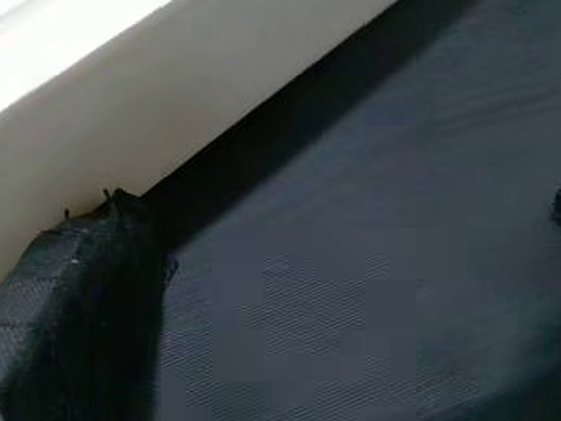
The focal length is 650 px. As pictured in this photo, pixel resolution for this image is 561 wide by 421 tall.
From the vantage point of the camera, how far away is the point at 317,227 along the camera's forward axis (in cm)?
11.1

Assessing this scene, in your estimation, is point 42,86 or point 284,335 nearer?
point 42,86

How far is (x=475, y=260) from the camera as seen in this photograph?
4.14 inches

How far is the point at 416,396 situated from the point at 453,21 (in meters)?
0.07

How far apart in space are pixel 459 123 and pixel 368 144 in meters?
0.02

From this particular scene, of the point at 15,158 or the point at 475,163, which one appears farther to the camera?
the point at 475,163

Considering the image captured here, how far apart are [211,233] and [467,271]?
0.04 m

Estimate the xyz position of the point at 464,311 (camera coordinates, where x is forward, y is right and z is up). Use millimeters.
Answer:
(102, 29, -16)

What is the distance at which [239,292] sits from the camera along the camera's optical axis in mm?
107

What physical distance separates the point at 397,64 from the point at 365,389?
0.06m

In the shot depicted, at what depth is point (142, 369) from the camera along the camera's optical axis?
0.09 m

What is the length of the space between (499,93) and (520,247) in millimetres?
33

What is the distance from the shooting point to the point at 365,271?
10.7cm

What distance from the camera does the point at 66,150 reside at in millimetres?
85

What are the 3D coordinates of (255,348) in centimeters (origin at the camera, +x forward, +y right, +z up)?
(10.3, -0.4, -2.1)

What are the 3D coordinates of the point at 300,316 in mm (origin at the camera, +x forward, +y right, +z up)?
(104, 3, -16)

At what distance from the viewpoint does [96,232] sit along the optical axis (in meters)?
0.08

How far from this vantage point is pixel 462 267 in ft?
0.34

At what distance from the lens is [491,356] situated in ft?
0.33

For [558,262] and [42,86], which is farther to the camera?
[558,262]
